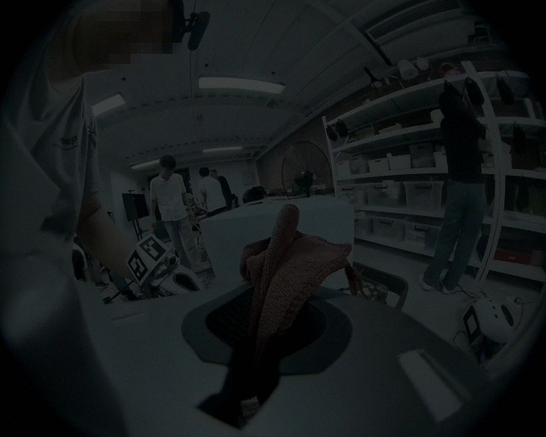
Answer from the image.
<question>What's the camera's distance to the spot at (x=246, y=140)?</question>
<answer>3.93 metres.</answer>
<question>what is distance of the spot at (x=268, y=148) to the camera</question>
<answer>4.22 metres.</answer>
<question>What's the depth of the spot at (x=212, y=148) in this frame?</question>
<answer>3.33 metres.</answer>
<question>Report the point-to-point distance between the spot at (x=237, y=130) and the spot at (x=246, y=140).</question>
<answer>0.77 metres.</answer>
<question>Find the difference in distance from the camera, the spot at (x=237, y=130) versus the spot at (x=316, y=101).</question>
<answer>0.97 metres.</answer>
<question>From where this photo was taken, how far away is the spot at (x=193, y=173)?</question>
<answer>4.60 metres.</answer>
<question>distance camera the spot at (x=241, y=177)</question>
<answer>5.05 metres.</answer>
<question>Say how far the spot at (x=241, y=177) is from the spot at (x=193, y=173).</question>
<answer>1.99 metres.</answer>
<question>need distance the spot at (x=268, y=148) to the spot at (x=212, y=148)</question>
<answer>1.89 metres.</answer>
